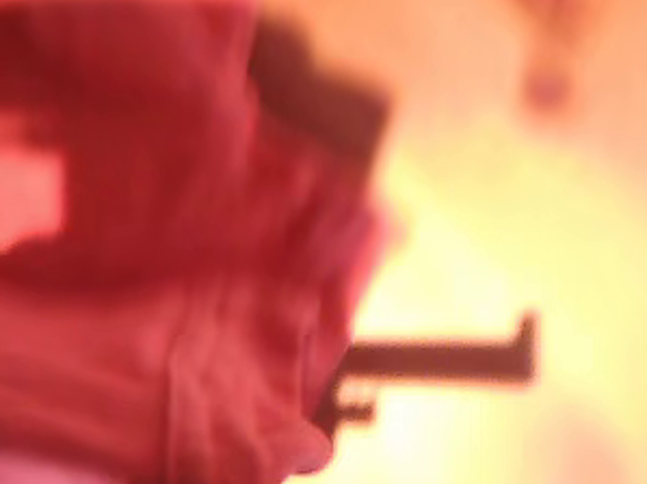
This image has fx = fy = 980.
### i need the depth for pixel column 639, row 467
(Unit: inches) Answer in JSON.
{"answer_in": 11.1}

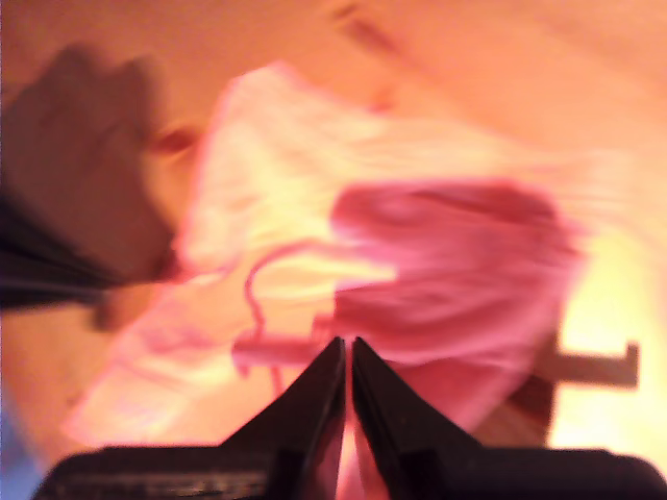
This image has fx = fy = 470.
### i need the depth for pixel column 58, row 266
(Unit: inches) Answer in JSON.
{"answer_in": 7.6}

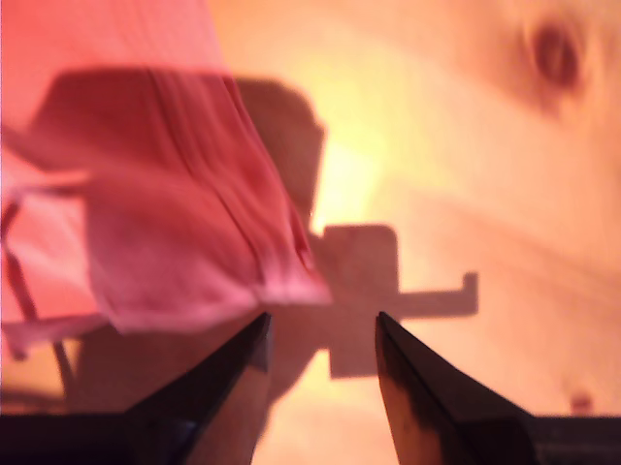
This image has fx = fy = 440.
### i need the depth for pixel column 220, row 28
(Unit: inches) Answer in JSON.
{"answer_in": 6.6}

